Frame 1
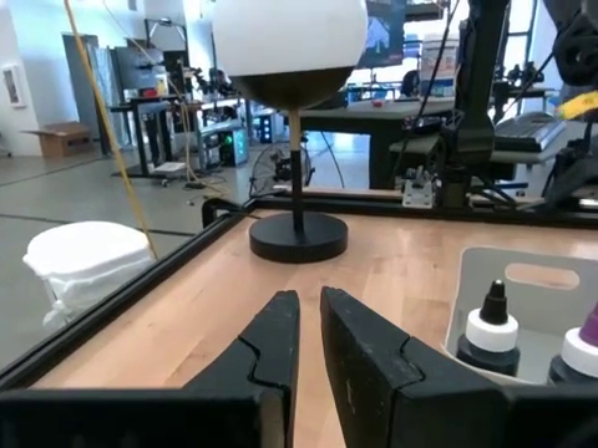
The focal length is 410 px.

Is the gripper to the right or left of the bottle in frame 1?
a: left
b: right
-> a
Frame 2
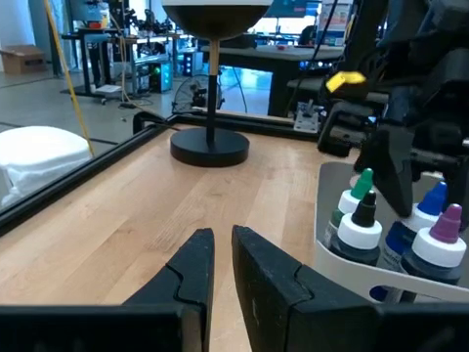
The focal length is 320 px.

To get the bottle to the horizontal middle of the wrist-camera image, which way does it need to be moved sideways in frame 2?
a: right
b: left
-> b
